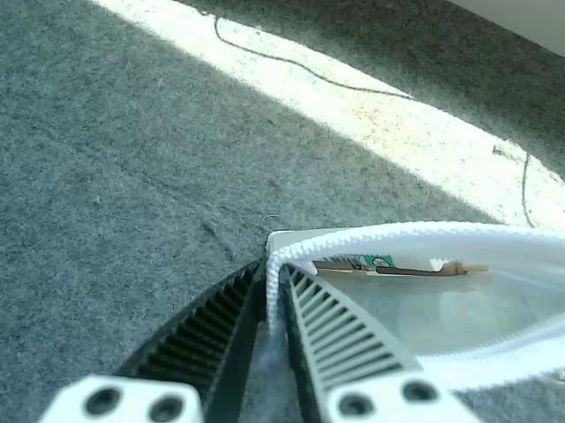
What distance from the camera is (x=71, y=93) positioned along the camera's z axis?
331 millimetres

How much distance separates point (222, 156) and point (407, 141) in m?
0.164

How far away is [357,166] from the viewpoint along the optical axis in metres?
0.344

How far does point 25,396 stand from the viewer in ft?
0.879

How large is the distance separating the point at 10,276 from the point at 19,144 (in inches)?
4.05

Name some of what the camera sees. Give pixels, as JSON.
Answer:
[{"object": "clear pouch", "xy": [459, 308]}]

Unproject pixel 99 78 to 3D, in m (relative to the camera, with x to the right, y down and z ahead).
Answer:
(-0.154, -0.111, 0.337)

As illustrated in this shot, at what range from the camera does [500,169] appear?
36.1 centimetres

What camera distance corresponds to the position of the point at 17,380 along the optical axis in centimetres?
27.0

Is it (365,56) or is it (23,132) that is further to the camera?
(365,56)

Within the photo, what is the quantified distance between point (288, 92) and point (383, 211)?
13.4 centimetres

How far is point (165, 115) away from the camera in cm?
33.5

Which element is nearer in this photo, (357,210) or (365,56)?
(357,210)

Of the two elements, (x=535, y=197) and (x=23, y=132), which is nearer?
(x=23, y=132)

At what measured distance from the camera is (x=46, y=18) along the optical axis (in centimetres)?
34.6

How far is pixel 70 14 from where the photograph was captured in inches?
13.79

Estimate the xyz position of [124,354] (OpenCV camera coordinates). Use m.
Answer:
(-0.112, 0.102, 0.282)

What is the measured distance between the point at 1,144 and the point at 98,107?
0.078m
